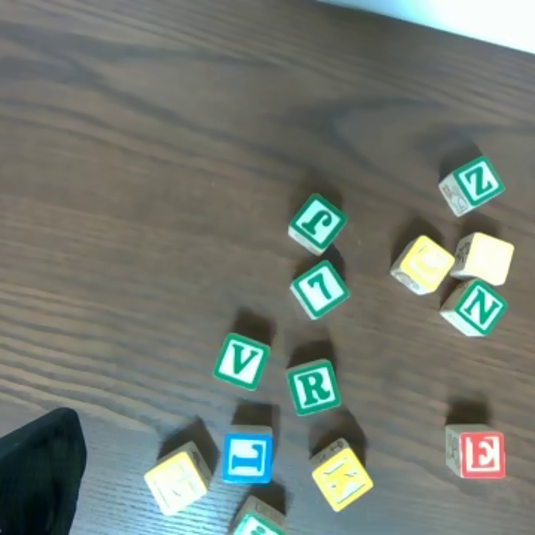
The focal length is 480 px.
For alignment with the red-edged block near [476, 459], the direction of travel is right.
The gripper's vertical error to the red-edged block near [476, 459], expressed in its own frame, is 7 inches down.
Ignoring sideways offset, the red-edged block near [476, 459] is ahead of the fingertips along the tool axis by 6 inches.
